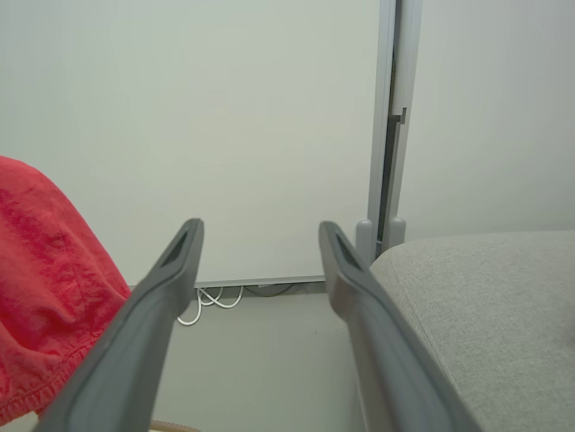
I'd like to know the distance between the surface at 483,57 and the surface at 37,24. Answer in inches.

35.0 inches.

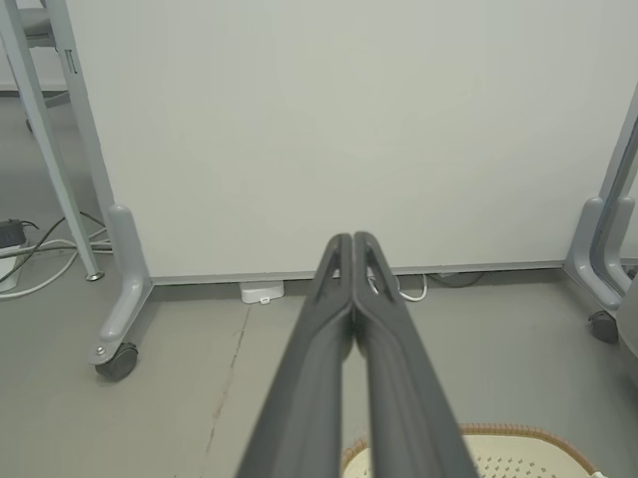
I'd like to know the distance between the surface at 99,238 and the surface at 561,325. Answer in inches.

44.7 inches.

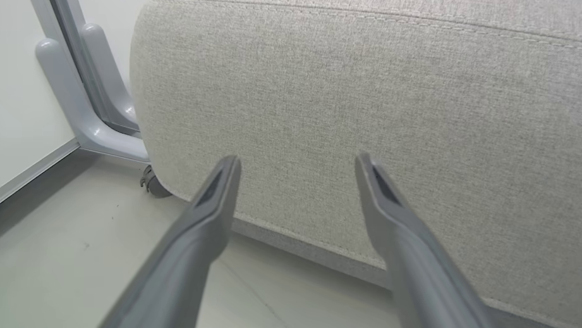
I'd like to know the distance between the surface at 395,135 and the surface at 271,168. Answer in inches.

4.5 inches.

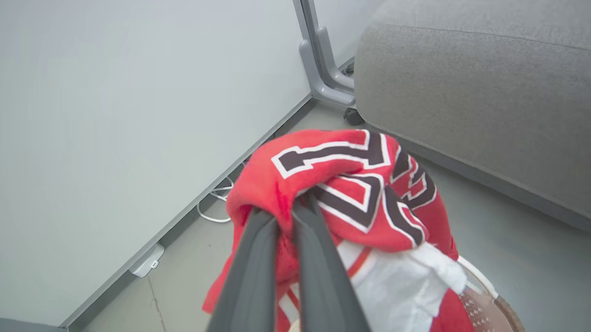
I'd like to know the distance between the surface at 526,283 and the surface at 504,21. Answer in inches.

16.4 inches.

